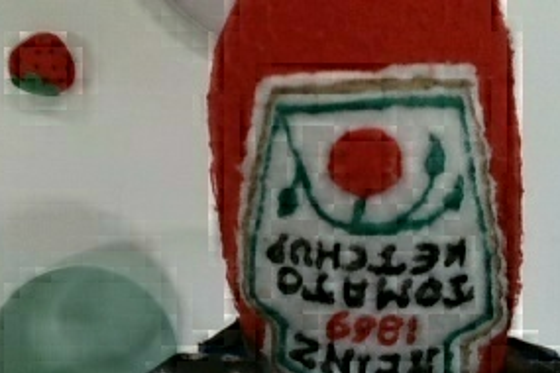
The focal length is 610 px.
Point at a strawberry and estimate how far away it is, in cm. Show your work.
Location: (42, 65)
Edge pixels: (8, 64), (73, 64)
Apparent size = 73 − 8 = 65 px
True size ≈ 4.6 cm
Distance from the camera = focal length × true size ÷ apparent size = 610 × 4.6 ÷ 65 = 43.2 cm
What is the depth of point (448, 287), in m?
0.14
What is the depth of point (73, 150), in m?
0.43
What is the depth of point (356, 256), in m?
0.13
